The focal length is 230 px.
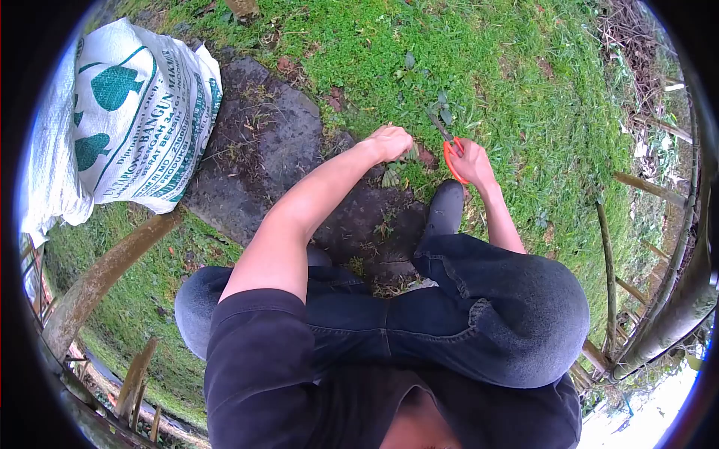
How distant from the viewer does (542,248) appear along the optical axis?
0.814 meters

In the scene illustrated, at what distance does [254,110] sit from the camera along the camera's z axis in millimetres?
401

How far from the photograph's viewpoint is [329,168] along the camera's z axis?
33.4cm

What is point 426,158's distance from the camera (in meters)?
0.588

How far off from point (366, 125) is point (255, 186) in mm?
299

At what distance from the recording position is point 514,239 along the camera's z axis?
1.210 ft

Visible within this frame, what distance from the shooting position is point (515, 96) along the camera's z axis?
0.575m

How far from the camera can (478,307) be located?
19.2 cm

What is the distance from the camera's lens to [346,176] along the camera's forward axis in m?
0.352

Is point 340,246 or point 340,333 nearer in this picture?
point 340,333

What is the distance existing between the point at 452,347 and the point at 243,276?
24.6 cm

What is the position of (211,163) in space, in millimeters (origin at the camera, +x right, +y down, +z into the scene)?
(-380, -157, 430)

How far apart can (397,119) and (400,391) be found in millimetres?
543

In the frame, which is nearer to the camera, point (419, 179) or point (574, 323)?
point (574, 323)

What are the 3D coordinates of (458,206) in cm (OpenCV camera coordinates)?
(21.3, -5.8, 54.7)

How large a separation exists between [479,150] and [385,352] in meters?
0.421

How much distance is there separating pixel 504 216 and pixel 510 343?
11.34 inches

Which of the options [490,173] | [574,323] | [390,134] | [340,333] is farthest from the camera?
[390,134]

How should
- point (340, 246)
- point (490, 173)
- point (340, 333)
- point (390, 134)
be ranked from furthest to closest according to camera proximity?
1. point (340, 246)
2. point (390, 134)
3. point (490, 173)
4. point (340, 333)

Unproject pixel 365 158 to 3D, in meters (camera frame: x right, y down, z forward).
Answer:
(-0.014, -0.127, 0.394)

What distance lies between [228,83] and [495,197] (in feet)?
1.996

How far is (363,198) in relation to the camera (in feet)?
1.759
